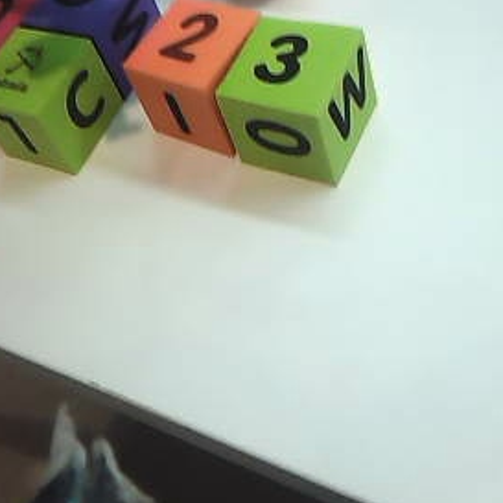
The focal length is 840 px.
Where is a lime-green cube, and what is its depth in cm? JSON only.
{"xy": [297, 96], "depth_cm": 34.7}
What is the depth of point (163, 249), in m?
0.38
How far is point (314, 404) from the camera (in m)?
0.32
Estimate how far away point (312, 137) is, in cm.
35.2
